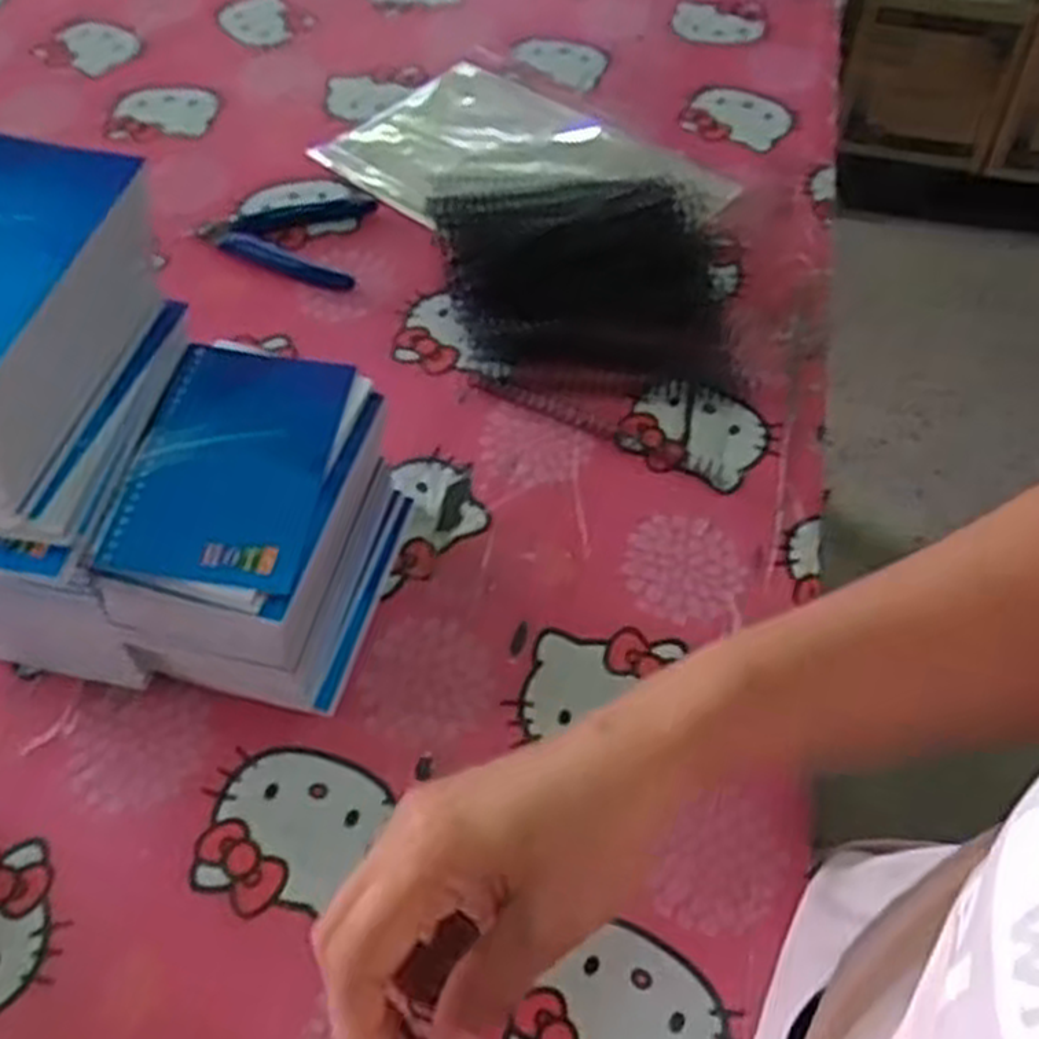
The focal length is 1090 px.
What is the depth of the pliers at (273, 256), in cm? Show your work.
Edge pixels: (199, 235), (354, 279)
True size parallel to the image plane ≈ 10.7 cm
Size in pixels = √((354 − 199)² + (279 − 235)²) = 161 px
Depth = focal length × true size ÷ size in pixels = 1090 × 10.7 ÷ 161 = 72.4 cm
